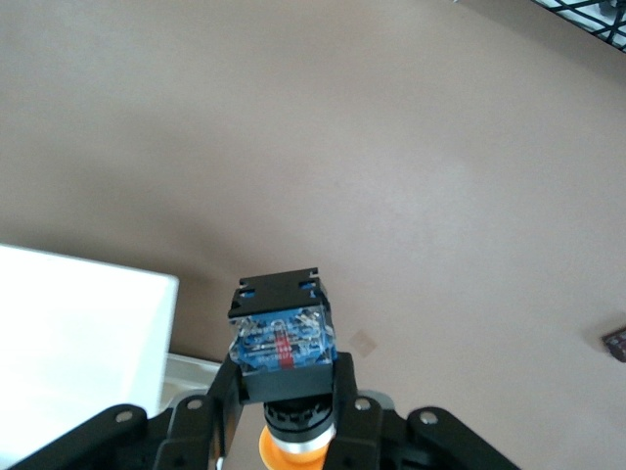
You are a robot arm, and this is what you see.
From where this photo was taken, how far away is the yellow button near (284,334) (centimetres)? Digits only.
13.0
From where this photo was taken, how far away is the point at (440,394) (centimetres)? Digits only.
46.9
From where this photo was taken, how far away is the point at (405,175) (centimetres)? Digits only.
46.1
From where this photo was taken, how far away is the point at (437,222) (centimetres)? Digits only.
46.1
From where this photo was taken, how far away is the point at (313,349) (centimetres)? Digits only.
13.1
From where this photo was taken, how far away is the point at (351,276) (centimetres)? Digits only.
46.9
